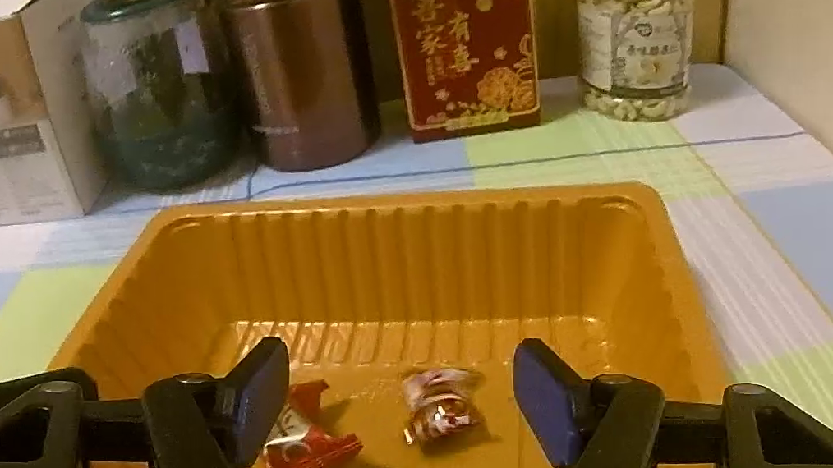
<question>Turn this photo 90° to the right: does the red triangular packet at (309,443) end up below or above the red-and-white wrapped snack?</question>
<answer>above</answer>
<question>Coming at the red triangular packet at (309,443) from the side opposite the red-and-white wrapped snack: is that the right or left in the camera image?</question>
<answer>left</answer>
